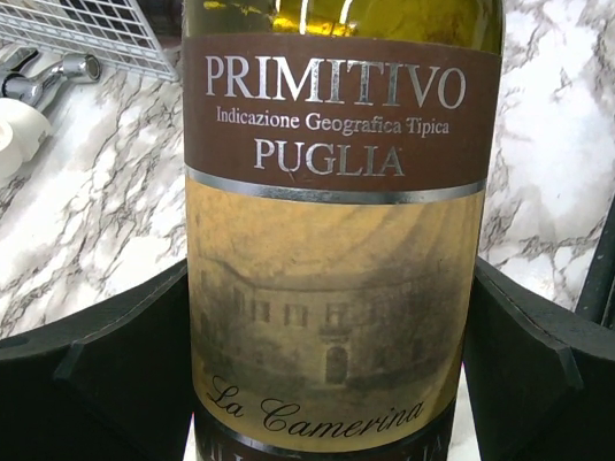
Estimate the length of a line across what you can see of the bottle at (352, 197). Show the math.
Physical size ≈ 6.4 cm
Edges: (186, 197), (483, 197)
Size in pixels = 483 - 186 = 297 px
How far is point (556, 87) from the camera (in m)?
0.35
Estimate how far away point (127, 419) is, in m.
0.09
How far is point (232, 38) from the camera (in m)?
0.08
